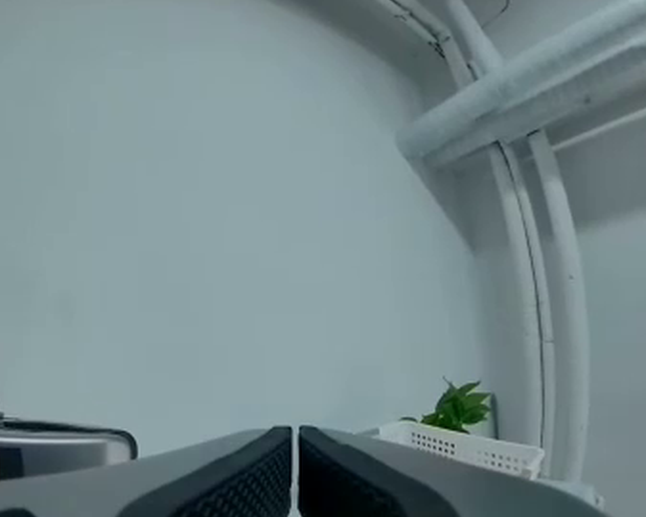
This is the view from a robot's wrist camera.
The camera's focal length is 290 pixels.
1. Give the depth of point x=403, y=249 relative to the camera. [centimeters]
Maybe 116 cm.
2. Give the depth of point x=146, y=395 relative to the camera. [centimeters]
Maybe 54 cm.
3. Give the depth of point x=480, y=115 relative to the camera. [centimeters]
Maybe 107 cm.
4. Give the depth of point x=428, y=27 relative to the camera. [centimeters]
Maybe 135 cm.
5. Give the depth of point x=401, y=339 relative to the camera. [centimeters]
Maybe 104 cm.
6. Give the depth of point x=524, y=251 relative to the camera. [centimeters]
Maybe 114 cm.
